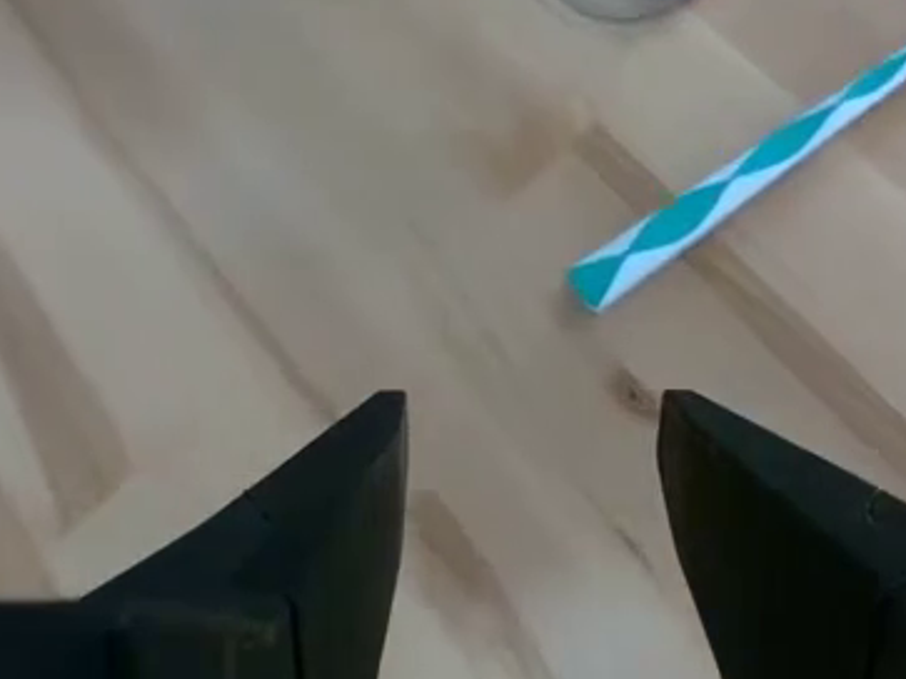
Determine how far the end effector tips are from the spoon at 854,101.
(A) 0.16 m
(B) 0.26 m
A
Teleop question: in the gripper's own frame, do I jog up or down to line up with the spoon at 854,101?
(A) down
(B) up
B
